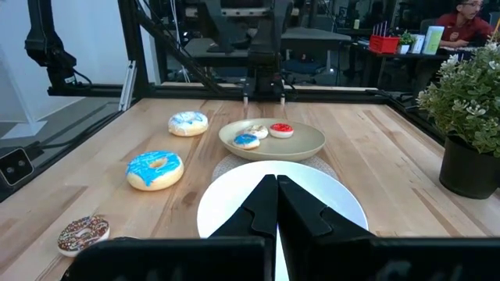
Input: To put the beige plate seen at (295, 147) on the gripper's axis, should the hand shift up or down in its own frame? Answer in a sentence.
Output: In gripper coordinates, the vertical direction toward the beige plate seen at (295, 147) is down.
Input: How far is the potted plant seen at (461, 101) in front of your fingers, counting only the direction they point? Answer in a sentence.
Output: Along the tool axis, the potted plant seen at (461, 101) sits beyond the tool tip by 223 mm.
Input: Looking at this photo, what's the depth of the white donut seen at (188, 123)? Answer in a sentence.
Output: The white donut seen at (188, 123) lies at roughly 525 mm from the camera.
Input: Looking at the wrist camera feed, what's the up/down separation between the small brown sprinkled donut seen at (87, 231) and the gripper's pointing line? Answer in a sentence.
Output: In gripper coordinates, the vertical delta from the gripper's pointing axis to the small brown sprinkled donut seen at (87, 231) is 136 mm down.
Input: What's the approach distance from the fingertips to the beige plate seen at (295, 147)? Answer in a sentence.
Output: In the gripper's forward direction, the gap from the tips to the beige plate seen at (295, 147) measures 346 mm.
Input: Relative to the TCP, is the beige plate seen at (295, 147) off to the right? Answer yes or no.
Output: Yes.
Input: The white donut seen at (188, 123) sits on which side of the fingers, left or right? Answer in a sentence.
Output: To bring the tool in line with the white donut seen at (188, 123), nudge it left.
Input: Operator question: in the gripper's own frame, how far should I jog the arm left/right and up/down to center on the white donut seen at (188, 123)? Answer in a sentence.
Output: To center the white donut seen at (188, 123) on the tool axis, the gripper moves 147 mm left and 94 mm down.
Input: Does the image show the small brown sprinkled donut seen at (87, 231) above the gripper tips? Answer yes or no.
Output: No.
